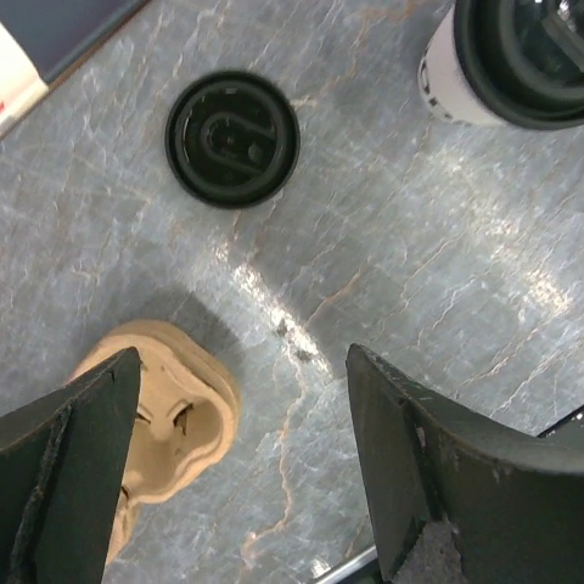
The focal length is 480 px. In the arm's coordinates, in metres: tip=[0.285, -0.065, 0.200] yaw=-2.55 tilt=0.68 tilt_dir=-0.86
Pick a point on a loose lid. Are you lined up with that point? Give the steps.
Loose lid: at (234, 139)
Going straight down, the gripper lands at: (272, 263)
Gap right in the image: about -0.024 m
Gap up in the image: about 0.082 m
Image right, in the arm's axes = (cos(yaw), sin(yaw)) = (cos(-2.55), sin(-2.55)) = (-0.830, -0.558)
Image up, in the arm's axes = (-sin(yaw), cos(yaw)) = (0.558, -0.830)
Move = gap right * image right + gap up * image up = -0.024 * (-0.830, -0.558) + 0.082 * (0.558, -0.830) = (0.066, -0.055) m
Target = tip + move = (0.285, -0.065) + (0.066, -0.055) = (0.351, -0.120) m
Length of the move = sqrt(0.066^2 + (-0.055)^2) = 0.086 m
Lined up (within 0.02 m)? 0.086 >= 0.02, so no
